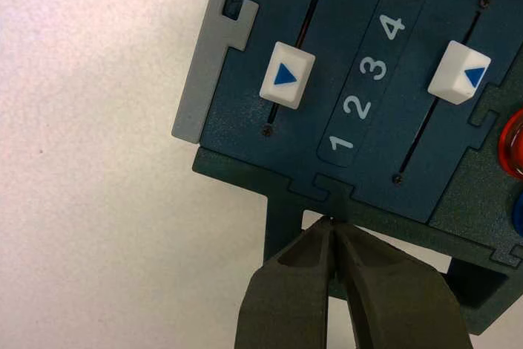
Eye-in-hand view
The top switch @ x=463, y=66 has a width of 1.5 cm.
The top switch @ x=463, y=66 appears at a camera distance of 10.4 cm.
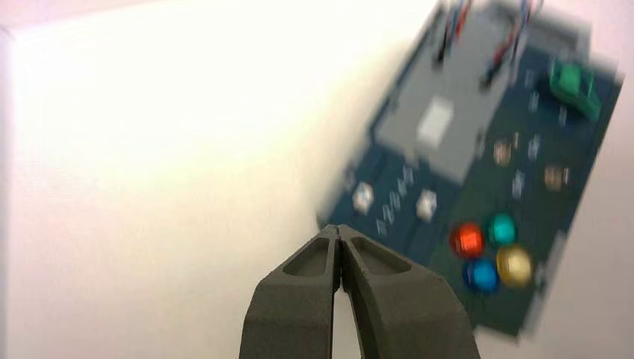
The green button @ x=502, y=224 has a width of 2.3 cm.
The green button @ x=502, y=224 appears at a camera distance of 29.8 cm.
